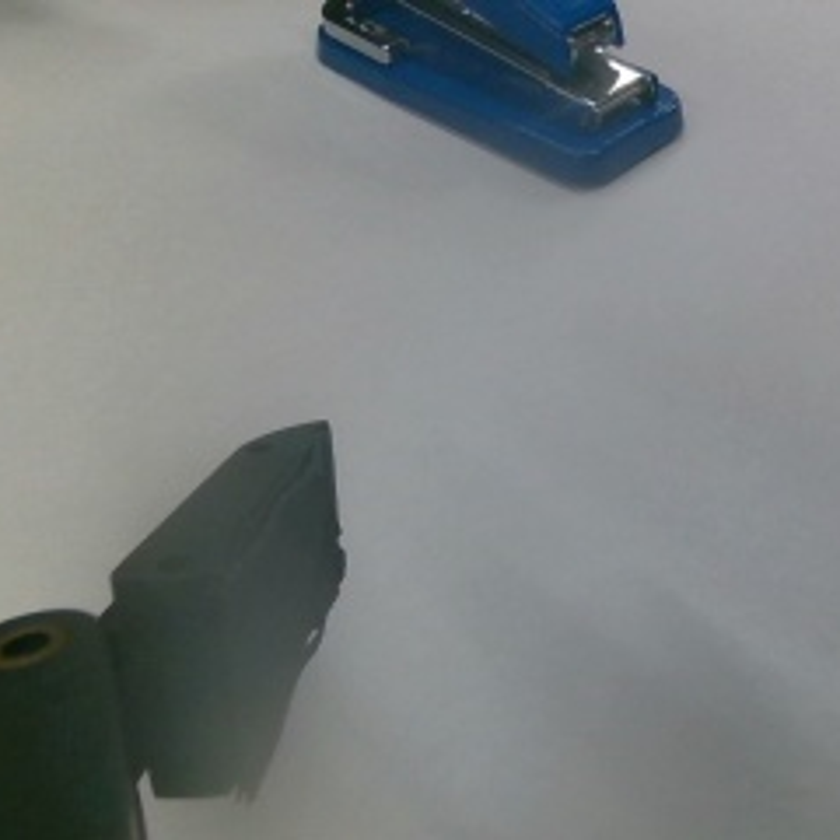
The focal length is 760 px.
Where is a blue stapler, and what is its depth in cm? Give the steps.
Location: (502, 64)
Edges: (379, 92), (673, 92)
Span in the image = 673 - 379 = 294 px
Actual span ≈ 9.5 cm
Depth = focal length × actual span / span in the image = 760 × 9.5 / 294 = 24.6 cm
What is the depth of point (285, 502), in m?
0.078
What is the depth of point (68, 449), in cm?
16.7
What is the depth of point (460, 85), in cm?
23.6
